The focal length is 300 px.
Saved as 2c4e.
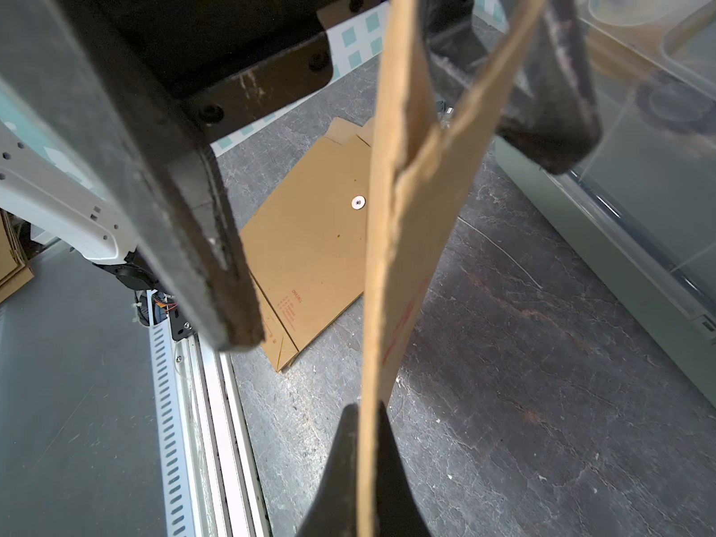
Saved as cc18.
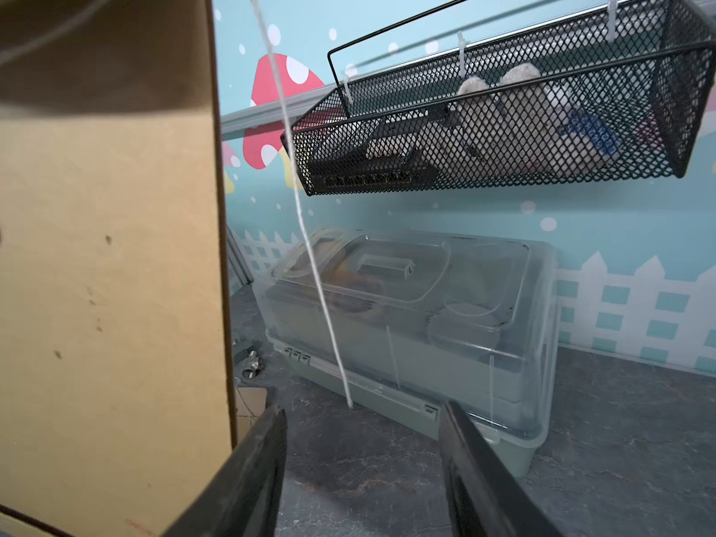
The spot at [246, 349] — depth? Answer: 66.4 cm
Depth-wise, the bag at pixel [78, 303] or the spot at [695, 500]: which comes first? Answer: the bag at pixel [78, 303]
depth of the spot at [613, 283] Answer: 43.7 cm
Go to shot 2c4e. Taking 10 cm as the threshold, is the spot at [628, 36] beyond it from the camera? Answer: yes
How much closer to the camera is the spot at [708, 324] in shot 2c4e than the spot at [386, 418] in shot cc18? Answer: 24.2 cm
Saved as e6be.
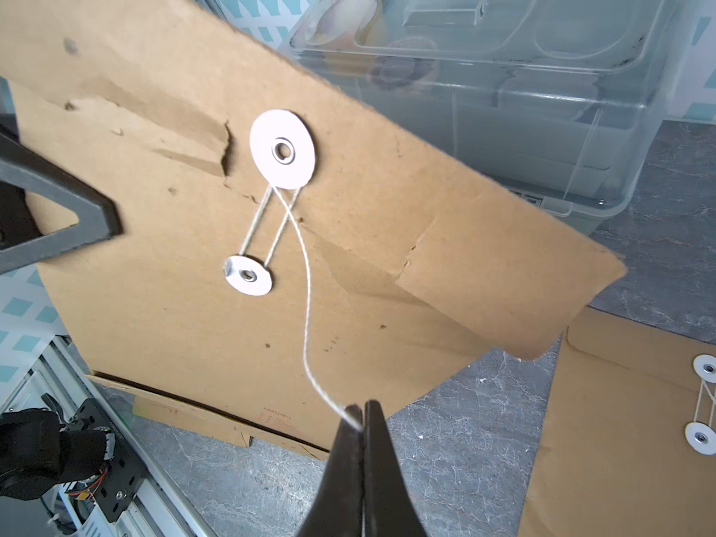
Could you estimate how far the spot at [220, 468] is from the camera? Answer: 40.0 cm
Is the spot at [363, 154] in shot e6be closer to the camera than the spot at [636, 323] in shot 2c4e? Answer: yes
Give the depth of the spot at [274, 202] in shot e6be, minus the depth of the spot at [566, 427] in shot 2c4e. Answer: -22.1 cm
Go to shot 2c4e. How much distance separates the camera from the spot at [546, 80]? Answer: 6.9 cm
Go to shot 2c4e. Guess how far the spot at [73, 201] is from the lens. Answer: 33.2 cm
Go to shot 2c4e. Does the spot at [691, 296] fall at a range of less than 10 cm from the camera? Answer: no
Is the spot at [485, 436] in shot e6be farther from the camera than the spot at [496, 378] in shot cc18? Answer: yes
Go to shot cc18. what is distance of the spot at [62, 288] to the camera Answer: 13.5 cm
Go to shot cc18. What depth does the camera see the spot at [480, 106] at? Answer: 24.1 cm
